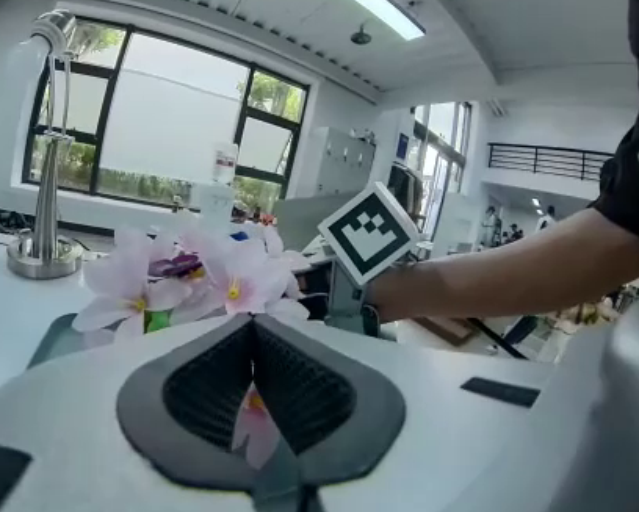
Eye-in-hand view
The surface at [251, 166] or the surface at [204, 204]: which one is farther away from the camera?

surface at [251, 166]

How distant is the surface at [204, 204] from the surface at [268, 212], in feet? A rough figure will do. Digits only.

4

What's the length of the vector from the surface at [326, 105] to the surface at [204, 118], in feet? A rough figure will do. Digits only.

6

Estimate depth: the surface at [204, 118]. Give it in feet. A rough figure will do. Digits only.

8

